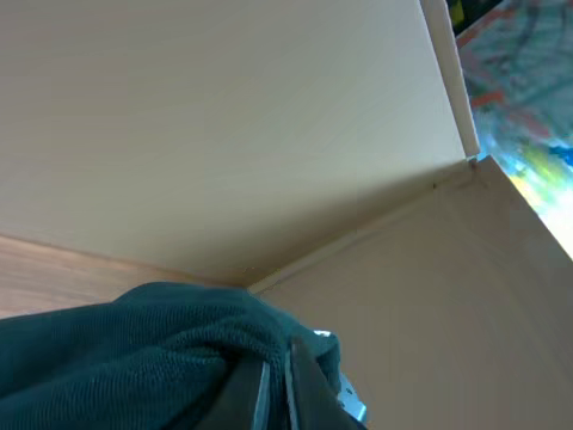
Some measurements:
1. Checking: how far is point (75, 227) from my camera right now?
Point (75, 227) sits about 27.5 in away.
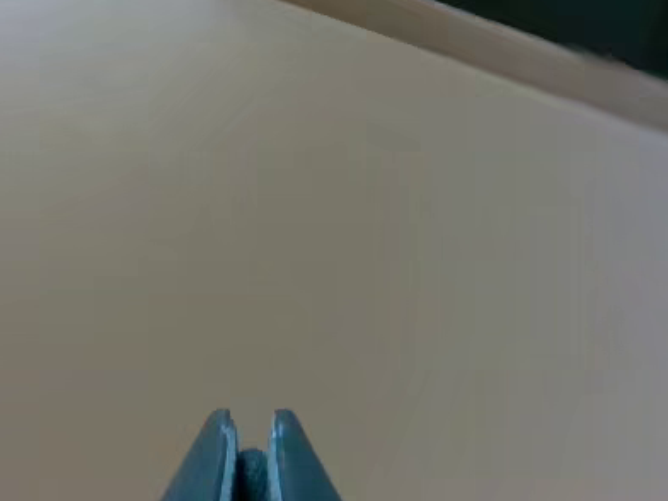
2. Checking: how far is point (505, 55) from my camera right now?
Point (505, 55) sits about 15.9 in away.
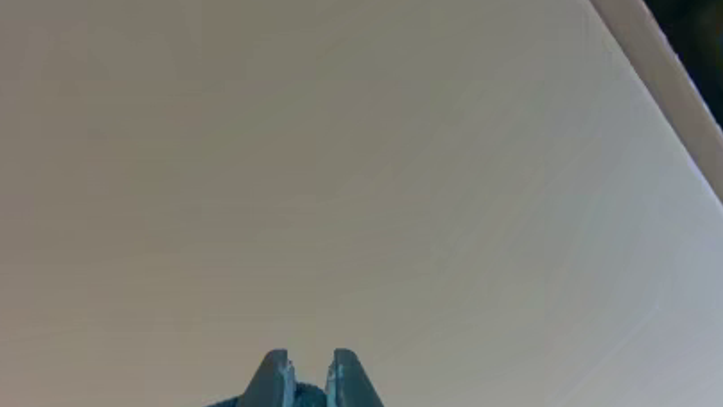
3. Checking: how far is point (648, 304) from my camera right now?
Point (648, 304) sits about 25.6 in away.
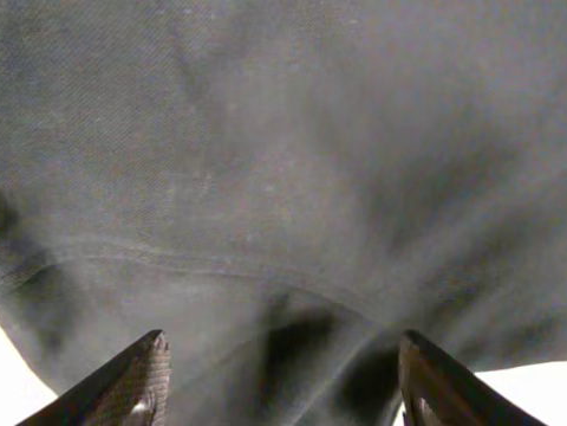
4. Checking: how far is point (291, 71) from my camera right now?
Point (291, 71) sits about 5.3 in away.
